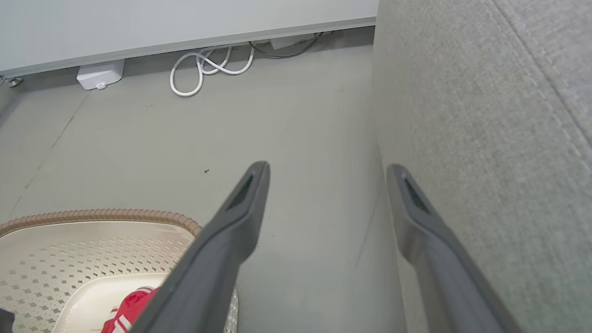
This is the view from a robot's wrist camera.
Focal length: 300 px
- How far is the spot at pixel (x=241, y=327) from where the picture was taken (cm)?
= 38.2
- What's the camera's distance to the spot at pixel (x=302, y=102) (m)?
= 0.593
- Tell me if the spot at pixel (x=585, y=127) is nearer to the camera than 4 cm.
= No.
